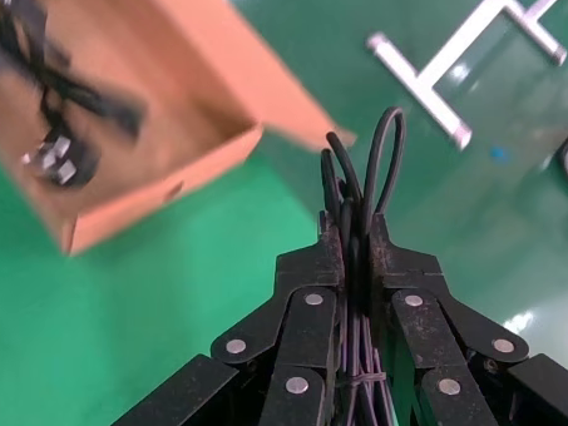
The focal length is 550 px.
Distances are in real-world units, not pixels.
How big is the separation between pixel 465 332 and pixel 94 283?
14.21 inches

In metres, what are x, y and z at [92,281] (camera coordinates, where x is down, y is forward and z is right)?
(0.051, 0.416, -0.143)

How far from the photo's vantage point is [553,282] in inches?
26.36

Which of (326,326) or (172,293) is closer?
(326,326)

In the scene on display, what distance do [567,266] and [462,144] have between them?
214 millimetres

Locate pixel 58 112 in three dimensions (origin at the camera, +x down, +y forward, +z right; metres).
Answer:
(-0.073, 0.407, -0.163)

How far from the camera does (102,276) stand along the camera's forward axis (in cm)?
42.1

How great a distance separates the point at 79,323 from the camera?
396mm

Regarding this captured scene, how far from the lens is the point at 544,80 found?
967mm

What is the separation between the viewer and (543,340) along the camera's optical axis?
605 millimetres

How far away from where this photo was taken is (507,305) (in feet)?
2.009

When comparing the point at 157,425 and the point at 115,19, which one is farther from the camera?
the point at 115,19

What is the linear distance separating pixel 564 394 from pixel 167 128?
46.7cm

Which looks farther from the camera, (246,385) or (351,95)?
(351,95)

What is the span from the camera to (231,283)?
46.4 centimetres

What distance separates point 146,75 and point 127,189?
5.01 inches

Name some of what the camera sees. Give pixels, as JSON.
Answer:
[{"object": "coiled mouse cord", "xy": [371, 184]}]

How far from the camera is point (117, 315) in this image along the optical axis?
0.411m
